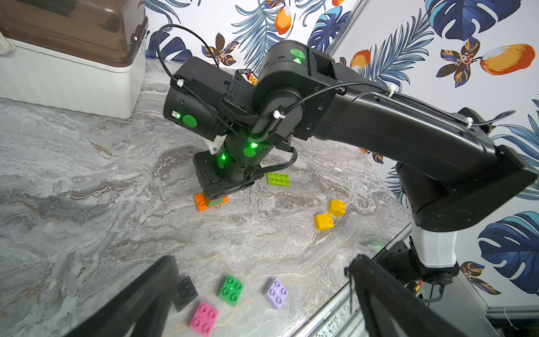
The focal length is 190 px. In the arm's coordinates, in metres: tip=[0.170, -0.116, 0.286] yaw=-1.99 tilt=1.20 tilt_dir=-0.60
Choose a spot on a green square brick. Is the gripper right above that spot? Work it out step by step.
Green square brick: at (233, 287)
Where the gripper would land: (190, 306)
Offset right in the image ≈ 0.060 m
Offset up in the image ≈ 0.026 m
Image right, in the arm's axes = (cos(yaw), sin(yaw)) = (cos(-1.99), sin(-1.99)) = (-0.407, -0.913)
Image up, in the arm's axes = (-sin(yaw), cos(yaw)) = (0.913, -0.407)
Move = offset right * image right + offset up * image up = 0.060 * (-0.407, -0.913) + 0.026 * (0.913, -0.407) = (-0.001, -0.065) m
New position = tip + move = (0.170, -0.116) + (-0.001, -0.065) = (0.169, -0.181) m
Length of the move = sqrt((-0.001)^2 + (-0.065)^2) = 0.065 m
Lined up (within 0.02 m)? 0.065 >= 0.02, so no
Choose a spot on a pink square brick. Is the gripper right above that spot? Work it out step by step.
Pink square brick: at (203, 323)
Where the gripper would land: (190, 306)
Offset right in the image ≈ 0.021 m
Offset up in the image ≈ -0.019 m
Image right, in the arm's axes = (cos(yaw), sin(yaw)) = (cos(-1.99), sin(-1.99)) = (-0.407, -0.913)
Image up, in the arm's axes = (-sin(yaw), cos(yaw)) = (0.913, -0.407)
Move = offset right * image right + offset up * image up = 0.021 * (-0.407, -0.913) + (-0.019) * (0.913, -0.407) = (-0.026, -0.011) m
New position = tip + move = (0.170, -0.116) + (-0.026, -0.011) = (0.144, -0.127) m
Length of the move = sqrt((-0.026)^2 + (-0.011)^2) = 0.028 m
Lined up (within 0.02 m)? 0.028 >= 0.02, so no
